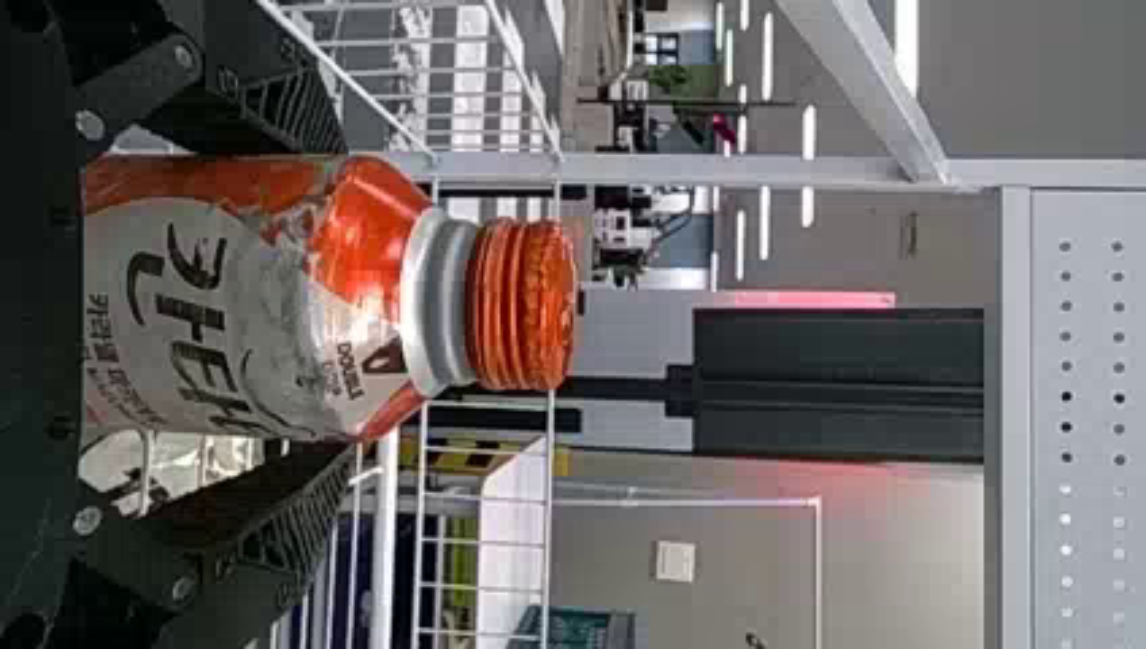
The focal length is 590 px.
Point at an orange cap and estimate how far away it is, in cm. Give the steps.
Location: (525, 306)
Endpoints: (520, 220), (520, 388)
Span in the image = 388 - 220 = 168 px
Physical span ≈ 3.6 cm
Depth = focal length · physical span / span in the image = 590 · 3.6 / 168 = 12.6 cm
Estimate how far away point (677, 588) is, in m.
1.901
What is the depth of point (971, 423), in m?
1.208
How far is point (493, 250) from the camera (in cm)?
12.0
